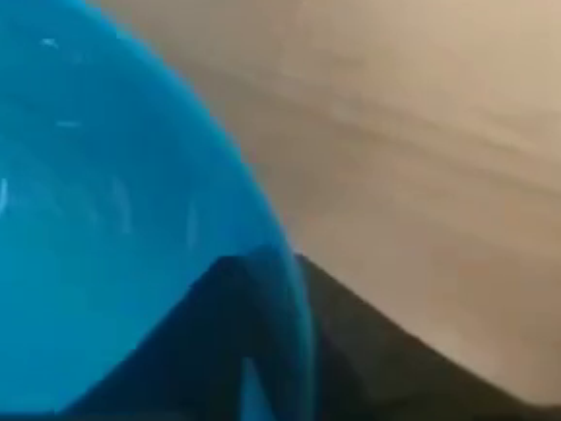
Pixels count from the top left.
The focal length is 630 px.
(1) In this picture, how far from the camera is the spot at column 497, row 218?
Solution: Depth: 4.9 in.
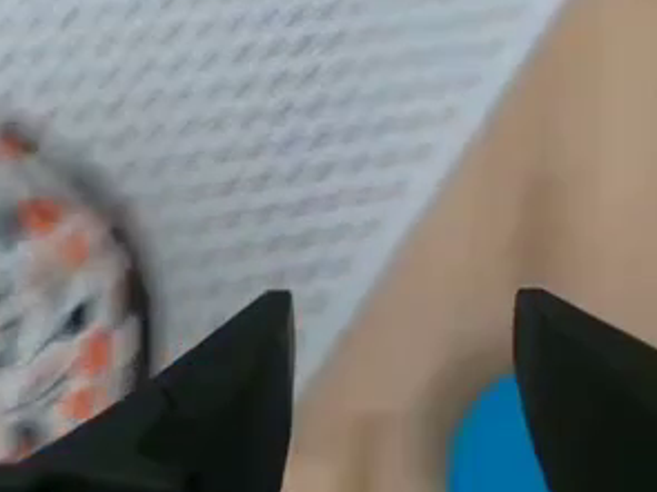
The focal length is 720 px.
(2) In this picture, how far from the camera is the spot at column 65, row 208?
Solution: Depth: 7.6 in.
